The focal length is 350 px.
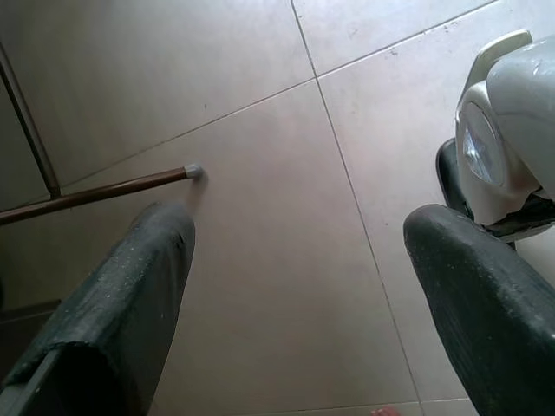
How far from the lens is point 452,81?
0.50m

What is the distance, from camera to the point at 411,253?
0.10 meters

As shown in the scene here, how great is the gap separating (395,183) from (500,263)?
0.50 m

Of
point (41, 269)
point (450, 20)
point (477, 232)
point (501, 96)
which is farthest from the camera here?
point (41, 269)

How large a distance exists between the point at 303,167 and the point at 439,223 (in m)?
0.50

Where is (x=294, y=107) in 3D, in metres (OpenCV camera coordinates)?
(0.024, -0.167, 0.568)

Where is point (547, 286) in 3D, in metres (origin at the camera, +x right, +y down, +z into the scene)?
(0.047, 0.014, 0.061)

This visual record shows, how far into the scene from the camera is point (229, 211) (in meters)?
0.63

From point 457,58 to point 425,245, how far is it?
1.676 ft

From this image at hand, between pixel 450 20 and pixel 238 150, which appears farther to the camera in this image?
pixel 238 150

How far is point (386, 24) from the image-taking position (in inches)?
20.08

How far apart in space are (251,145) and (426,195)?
29.5cm

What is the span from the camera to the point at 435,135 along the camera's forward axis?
51.7cm

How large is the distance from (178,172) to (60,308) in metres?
0.57

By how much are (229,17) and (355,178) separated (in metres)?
0.34

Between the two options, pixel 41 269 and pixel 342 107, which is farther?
pixel 41 269

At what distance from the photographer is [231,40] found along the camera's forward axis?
22.63 inches

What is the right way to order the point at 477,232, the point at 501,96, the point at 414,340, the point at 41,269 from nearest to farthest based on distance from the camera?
1. the point at 477,232
2. the point at 501,96
3. the point at 414,340
4. the point at 41,269

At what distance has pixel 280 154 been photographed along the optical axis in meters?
0.59

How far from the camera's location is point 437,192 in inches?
20.83

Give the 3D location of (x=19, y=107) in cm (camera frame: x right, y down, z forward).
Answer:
(-45.9, -18.1, 60.9)

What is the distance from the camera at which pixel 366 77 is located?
20.88 inches

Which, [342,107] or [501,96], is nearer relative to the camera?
[501,96]
